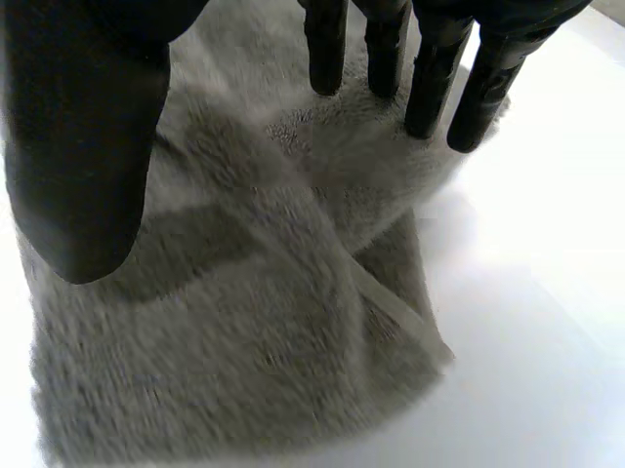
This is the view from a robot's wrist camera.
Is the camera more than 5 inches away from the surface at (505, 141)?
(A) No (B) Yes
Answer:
(B) Yes
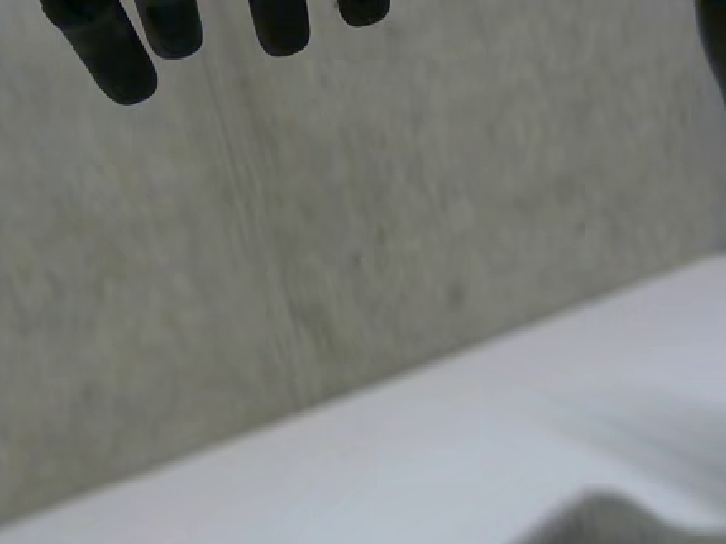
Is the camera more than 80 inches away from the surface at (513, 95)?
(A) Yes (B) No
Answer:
(B) No
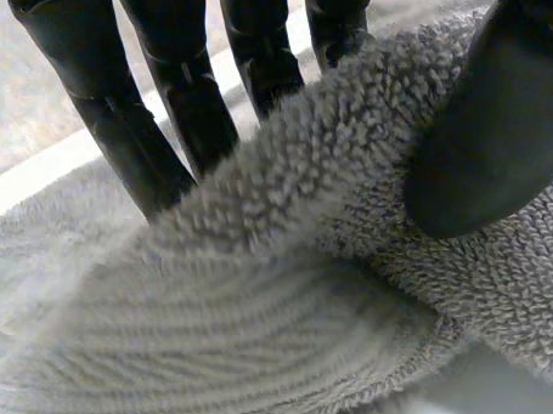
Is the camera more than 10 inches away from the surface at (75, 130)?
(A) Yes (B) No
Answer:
(A) Yes
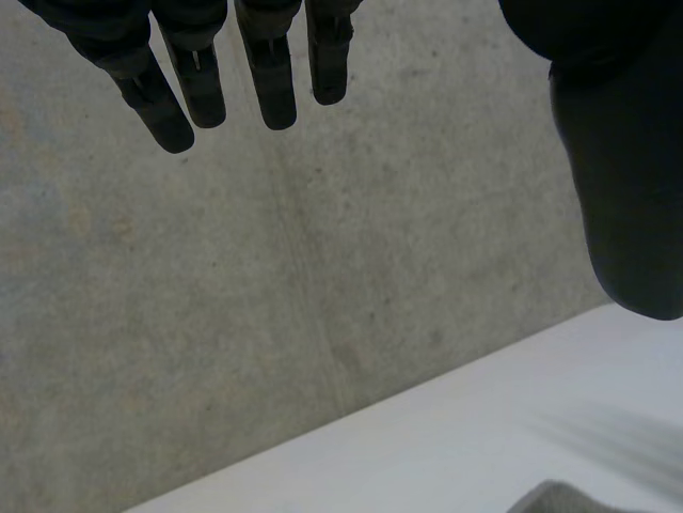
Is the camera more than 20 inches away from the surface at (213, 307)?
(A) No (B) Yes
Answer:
(B) Yes
